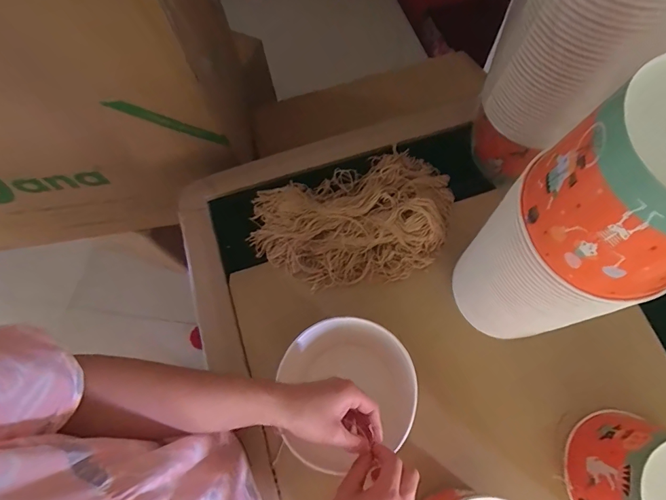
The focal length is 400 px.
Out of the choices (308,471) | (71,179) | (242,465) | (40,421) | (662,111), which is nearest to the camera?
(662,111)

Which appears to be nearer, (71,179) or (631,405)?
(631,405)

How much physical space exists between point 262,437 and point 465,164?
54.7 centimetres

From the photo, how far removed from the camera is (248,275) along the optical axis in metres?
0.665

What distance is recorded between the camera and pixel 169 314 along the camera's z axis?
1461 millimetres

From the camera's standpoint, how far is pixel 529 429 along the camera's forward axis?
0.571 m

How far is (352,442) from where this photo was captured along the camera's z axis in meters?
0.401

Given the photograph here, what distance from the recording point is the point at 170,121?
2.225ft

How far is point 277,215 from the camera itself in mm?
645

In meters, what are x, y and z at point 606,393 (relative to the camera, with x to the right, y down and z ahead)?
(0.392, 0.205, 0.542)

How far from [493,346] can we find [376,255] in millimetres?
240

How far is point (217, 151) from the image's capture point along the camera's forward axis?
2.551 ft

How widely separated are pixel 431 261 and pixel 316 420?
314mm

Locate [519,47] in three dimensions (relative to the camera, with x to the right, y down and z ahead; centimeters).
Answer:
(21.8, -23.6, 44.9)

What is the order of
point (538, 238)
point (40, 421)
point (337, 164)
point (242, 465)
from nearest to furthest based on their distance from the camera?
point (40, 421) < point (538, 238) < point (242, 465) < point (337, 164)

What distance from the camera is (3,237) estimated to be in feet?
3.099

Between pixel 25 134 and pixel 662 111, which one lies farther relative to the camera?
pixel 25 134

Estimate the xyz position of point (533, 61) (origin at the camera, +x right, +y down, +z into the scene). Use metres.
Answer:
(0.229, -0.215, 0.439)

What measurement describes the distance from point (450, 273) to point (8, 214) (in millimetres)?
872

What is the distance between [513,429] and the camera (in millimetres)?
580

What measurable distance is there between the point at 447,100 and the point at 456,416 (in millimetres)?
901

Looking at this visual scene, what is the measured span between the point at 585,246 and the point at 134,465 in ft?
1.233

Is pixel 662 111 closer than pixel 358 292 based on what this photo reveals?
Yes
